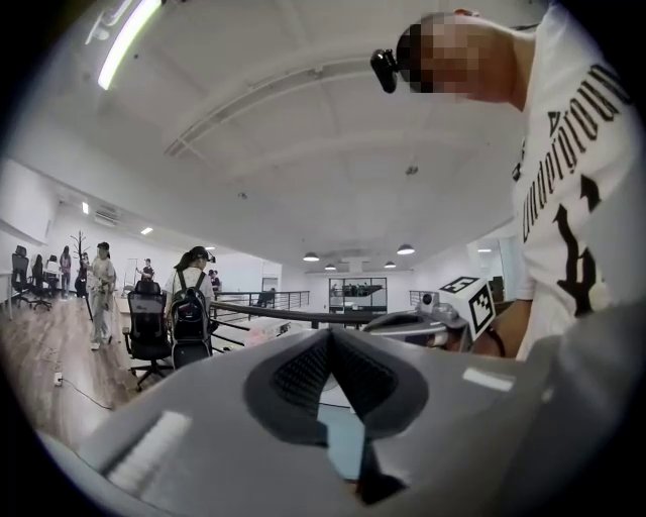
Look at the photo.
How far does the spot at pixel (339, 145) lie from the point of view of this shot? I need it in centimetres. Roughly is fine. 228 centimetres
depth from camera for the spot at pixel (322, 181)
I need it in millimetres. 3135 millimetres
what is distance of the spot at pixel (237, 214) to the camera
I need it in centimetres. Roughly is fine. 350 centimetres
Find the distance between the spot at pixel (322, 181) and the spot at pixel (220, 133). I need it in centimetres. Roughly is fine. 217 centimetres
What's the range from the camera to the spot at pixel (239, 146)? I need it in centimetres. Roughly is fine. 215 centimetres
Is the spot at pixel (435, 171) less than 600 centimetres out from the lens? yes
